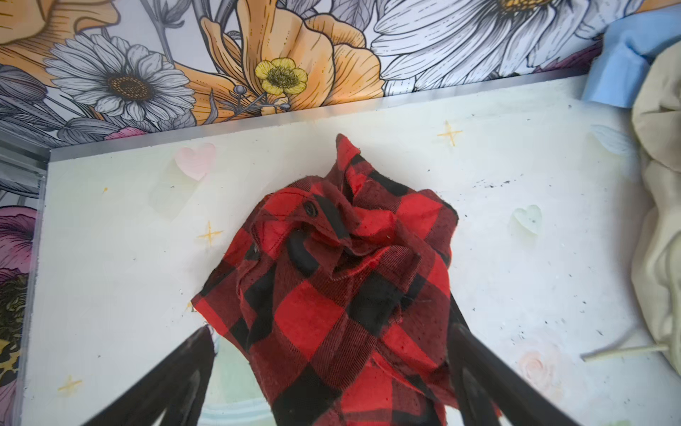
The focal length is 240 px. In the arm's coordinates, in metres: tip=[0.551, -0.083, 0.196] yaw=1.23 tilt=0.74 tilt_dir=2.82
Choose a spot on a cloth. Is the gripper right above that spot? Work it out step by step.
Cloth: pixel (325, 293)
Where the gripper would land: (332, 316)
Offset right in the image ≈ -0.006 m
Offset up in the image ≈ 0.014 m
Image right, in the arm's axes = (cos(yaw), sin(yaw)) = (cos(1.23), sin(1.23)) = (0.334, 0.942)
Image up, in the arm's axes = (-sin(yaw), cos(yaw)) = (-0.942, 0.334)
Move = offset right · image right + offset up · image up = -0.006 · (0.334, 0.942) + 0.014 · (-0.942, 0.334) = (-0.015, -0.001) m
Goal = tip + move = (0.551, -0.083) + (-0.015, -0.001) = (0.536, -0.084) m
Distance to move = √((-0.015)² + (-0.001)²) = 0.015 m
Lined up (within 0.02 m)? 0.015 < 0.02, so yes
